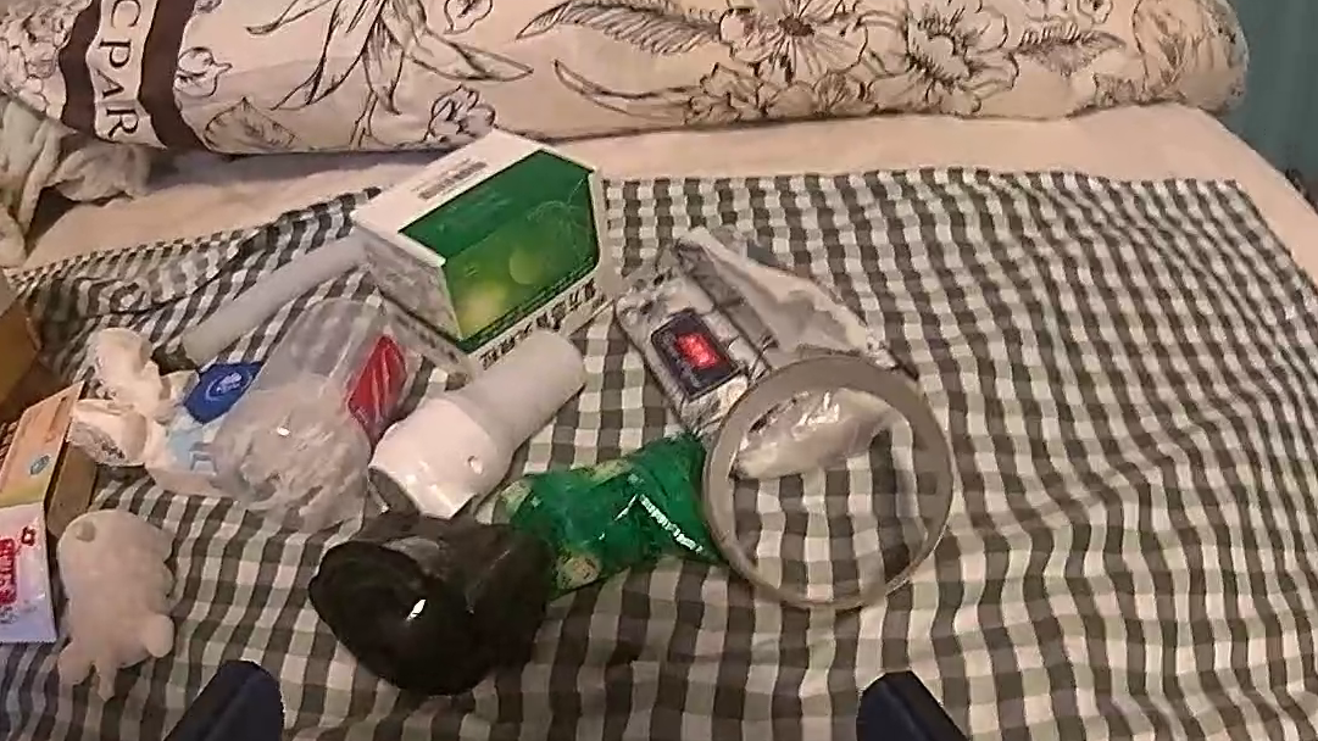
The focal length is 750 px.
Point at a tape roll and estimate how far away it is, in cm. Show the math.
Position in the image: (833, 372)
Edges: (787, 602), (872, 363)
Span in pixels = √((872 − 787)² + (602 − 363)²) = 254 px
Actual span ≈ 8.6 cm
Depth = focal length × actual span / span in pixels = 750 × 8.6 / 254 = 25.4 cm
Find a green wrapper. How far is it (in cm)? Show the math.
Position in the image: (623, 514)
Edges: (597, 466), (618, 573)
Span in pixels = √((618 − 597)² + (573 − 466)²) = 109 px
Actual span ≈ 3.9 cm
Depth = focal length × actual span / span in pixels = 750 × 3.9 / 109 = 26.8 cm
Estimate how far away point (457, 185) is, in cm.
31.7
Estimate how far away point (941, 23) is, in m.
0.42
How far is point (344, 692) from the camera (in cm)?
24.3
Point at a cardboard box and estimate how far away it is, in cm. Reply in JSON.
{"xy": [488, 245], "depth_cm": 29.3}
